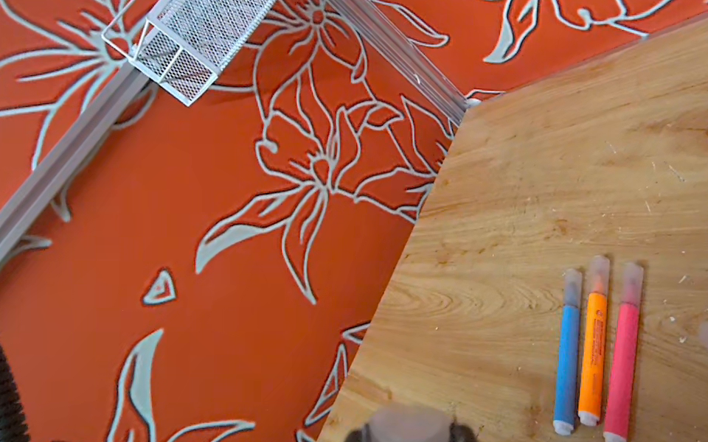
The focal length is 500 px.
Point (x=205, y=362) is how far from the camera? No need to be exact.
Answer: ~26 inches
Which object has the greater depth, point (x=385, y=237) or point (x=2, y=281)?
Answer: point (x=385, y=237)
Tell me how far into the scene point (x=151, y=440) sits, measured from the camera. No need to be exact.
Answer: ~25 inches
Length of the straight line joining point (x=358, y=292) and point (x=2, y=281)? No need to be exact.
Answer: ~17 inches
